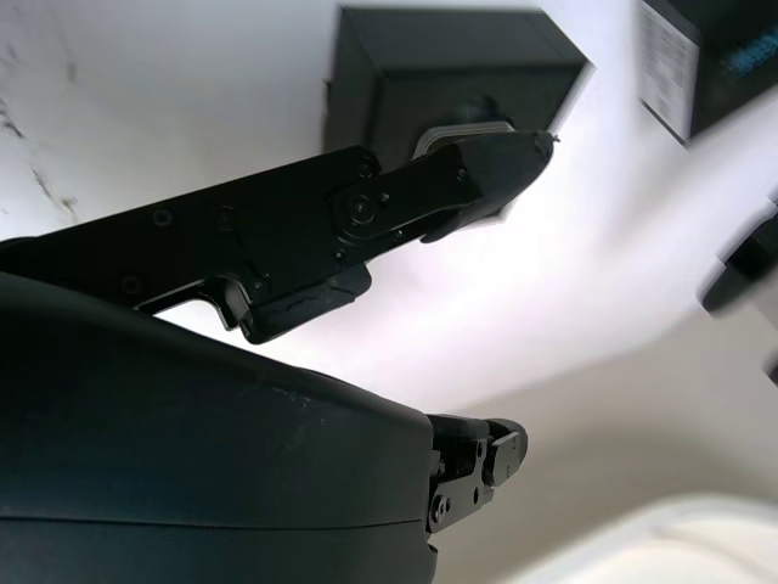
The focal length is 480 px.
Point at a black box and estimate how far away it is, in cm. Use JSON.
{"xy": [415, 72], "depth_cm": 14.5}
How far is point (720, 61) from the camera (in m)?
0.200
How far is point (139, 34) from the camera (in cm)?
14.3
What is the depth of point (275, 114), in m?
0.186
